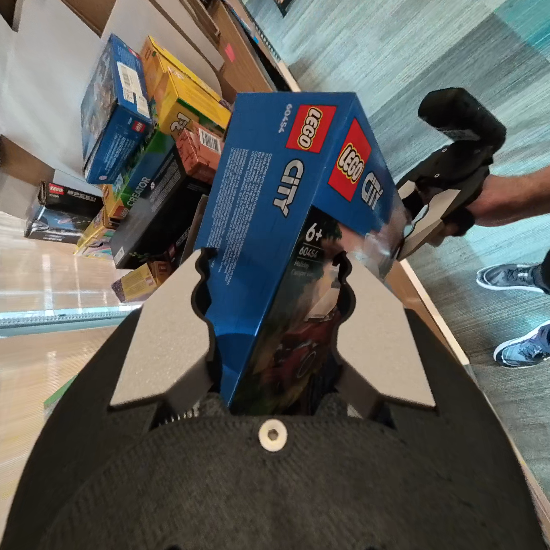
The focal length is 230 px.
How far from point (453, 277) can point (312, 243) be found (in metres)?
1.428

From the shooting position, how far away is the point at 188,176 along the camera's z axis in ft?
0.960

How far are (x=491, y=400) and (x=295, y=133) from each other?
1.582m

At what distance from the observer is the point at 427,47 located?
1336 mm

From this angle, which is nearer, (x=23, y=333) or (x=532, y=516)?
(x=532, y=516)

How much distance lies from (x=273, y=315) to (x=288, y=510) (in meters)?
0.088

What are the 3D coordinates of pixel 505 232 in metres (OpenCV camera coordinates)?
(1.108, -0.205, 1.110)

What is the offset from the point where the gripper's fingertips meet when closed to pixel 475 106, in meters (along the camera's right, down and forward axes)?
(0.208, -0.160, 0.088)

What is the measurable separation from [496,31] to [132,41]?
69.59 inches

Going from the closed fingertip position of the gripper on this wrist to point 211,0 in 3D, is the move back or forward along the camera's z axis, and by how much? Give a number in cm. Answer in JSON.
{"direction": "forward", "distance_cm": 42.3}

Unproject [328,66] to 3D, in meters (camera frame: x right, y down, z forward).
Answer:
(0.393, -1.538, 1.698)

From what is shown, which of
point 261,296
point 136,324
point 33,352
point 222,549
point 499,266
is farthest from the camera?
point 499,266

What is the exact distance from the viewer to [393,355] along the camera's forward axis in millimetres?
70

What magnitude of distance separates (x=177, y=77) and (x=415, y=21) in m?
1.881

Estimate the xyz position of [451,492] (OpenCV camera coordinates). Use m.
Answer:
(0.032, 0.039, 0.041)

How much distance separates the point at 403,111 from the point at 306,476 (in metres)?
1.860

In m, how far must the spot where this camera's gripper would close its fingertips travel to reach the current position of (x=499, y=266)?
1.410

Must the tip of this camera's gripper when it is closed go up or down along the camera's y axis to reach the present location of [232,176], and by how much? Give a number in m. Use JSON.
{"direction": "up", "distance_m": 0.042}

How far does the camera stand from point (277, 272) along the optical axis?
0.116 meters

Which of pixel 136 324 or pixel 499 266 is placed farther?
pixel 499 266

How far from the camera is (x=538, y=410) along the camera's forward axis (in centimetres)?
102.1

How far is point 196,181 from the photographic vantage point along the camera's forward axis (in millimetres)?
305

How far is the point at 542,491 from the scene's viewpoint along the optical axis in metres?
0.969

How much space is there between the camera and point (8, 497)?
0.402 meters

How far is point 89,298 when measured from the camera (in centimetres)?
62.8

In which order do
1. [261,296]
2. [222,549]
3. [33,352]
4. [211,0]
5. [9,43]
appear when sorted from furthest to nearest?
[211,0]
[33,352]
[9,43]
[261,296]
[222,549]

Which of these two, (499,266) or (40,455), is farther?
(499,266)
